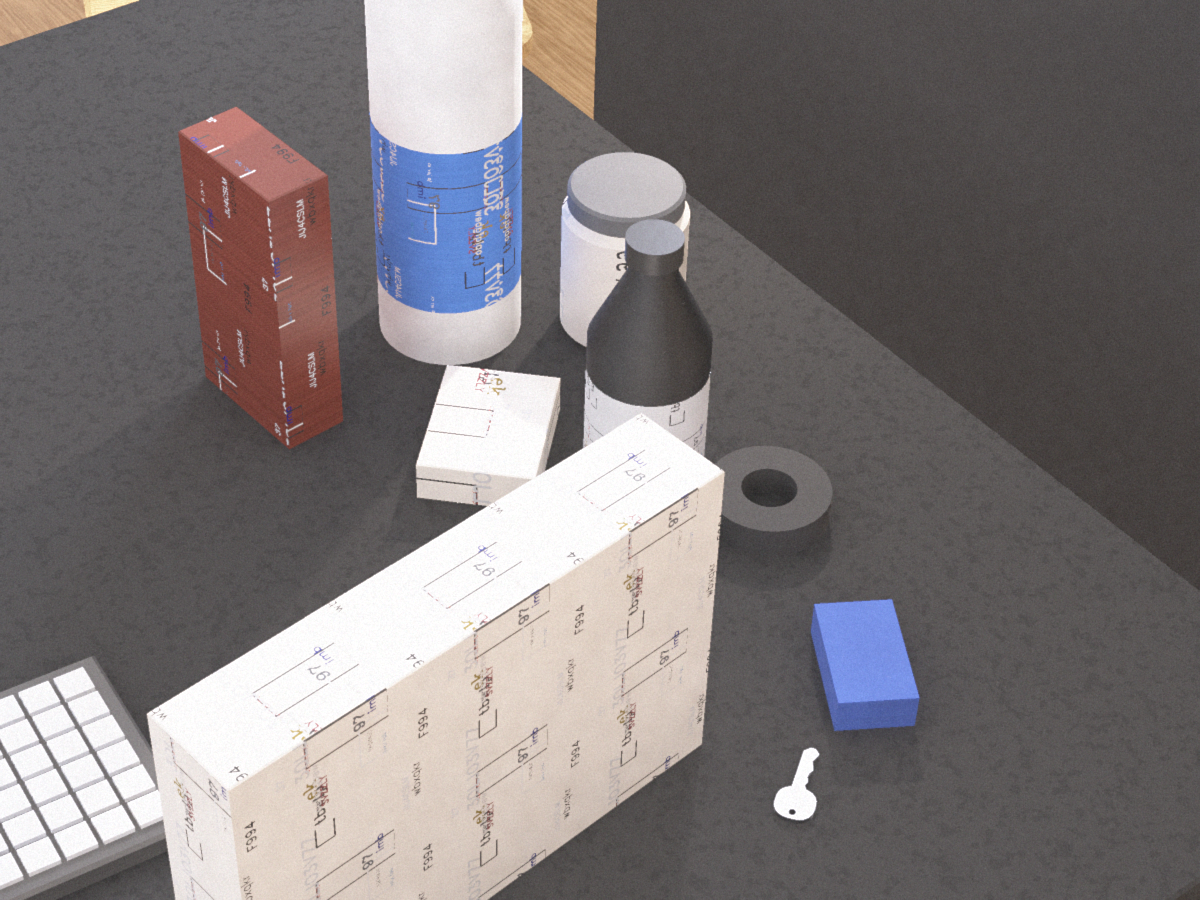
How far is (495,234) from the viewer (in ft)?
4.49

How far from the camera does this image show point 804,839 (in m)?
1.16

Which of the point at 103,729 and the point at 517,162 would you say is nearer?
the point at 103,729

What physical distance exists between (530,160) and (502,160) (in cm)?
24.7

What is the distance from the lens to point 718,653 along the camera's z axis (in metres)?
1.25

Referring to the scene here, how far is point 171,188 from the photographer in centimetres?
155.0

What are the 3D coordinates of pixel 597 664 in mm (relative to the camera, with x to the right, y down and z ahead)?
(-1, 99, 1081)

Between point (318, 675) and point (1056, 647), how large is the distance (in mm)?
464

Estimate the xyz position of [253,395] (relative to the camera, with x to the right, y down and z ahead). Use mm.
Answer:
(-203, -32, 1365)

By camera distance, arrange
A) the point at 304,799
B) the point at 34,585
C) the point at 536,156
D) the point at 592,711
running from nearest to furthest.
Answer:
the point at 304,799, the point at 592,711, the point at 34,585, the point at 536,156

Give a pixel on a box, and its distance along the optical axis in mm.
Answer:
[487, 435], 1335 mm

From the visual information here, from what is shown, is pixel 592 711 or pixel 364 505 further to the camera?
pixel 364 505

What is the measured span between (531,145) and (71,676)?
56.1 cm

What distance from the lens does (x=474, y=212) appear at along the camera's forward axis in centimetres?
135.0

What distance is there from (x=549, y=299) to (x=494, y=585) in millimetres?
484

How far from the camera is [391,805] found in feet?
3.34

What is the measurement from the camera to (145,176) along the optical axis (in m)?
1.56

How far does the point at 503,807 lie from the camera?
1.09 m
